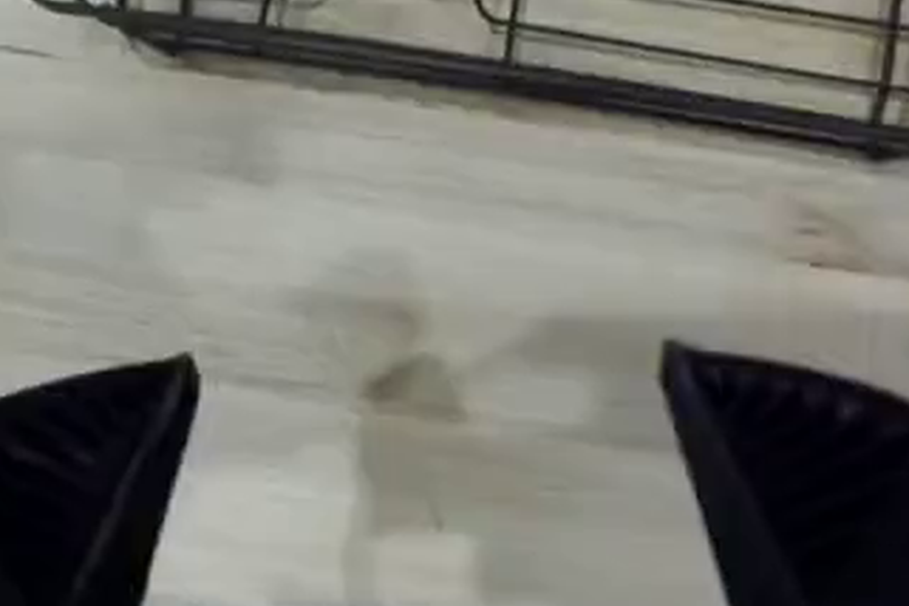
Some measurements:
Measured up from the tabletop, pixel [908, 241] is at 0 inches.
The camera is 18 inches above the tabletop.
